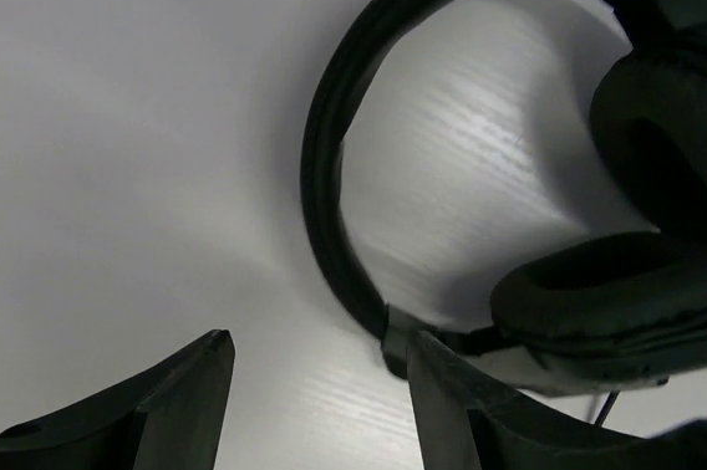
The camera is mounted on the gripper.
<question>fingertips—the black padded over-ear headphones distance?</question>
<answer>9.9 cm.</answer>
